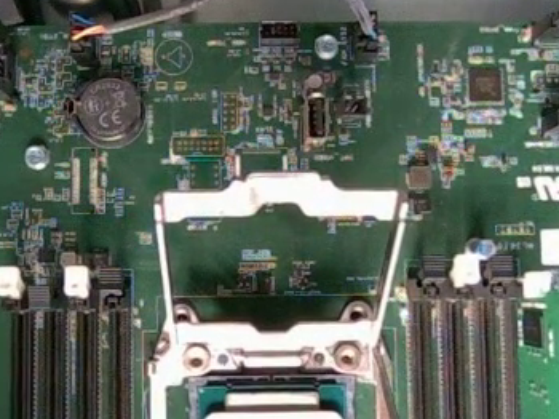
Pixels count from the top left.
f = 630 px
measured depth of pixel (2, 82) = 7.6 inches.
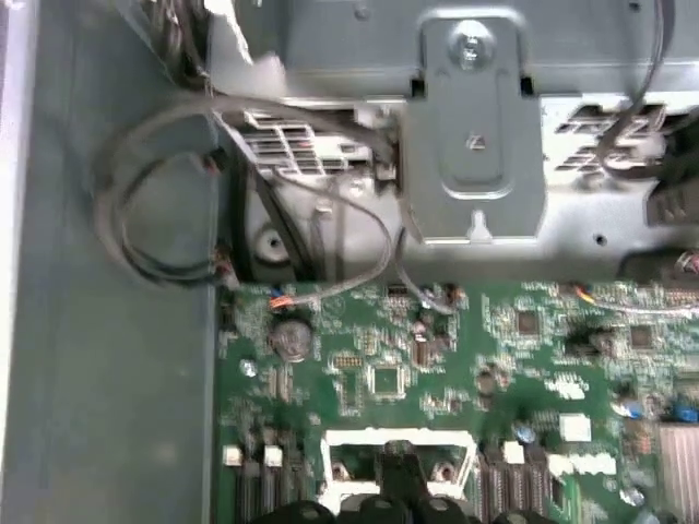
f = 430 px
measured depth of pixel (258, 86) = 6.3 inches.
